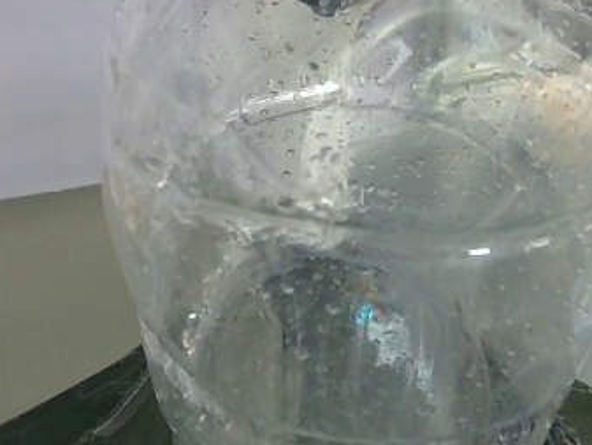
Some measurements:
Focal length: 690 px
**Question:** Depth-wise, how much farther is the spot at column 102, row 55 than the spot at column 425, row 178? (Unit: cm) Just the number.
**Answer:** 67.1

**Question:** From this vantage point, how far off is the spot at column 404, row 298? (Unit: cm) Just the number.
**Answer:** 6.2

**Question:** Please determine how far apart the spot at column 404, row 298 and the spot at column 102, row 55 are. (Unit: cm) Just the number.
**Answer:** 72.8

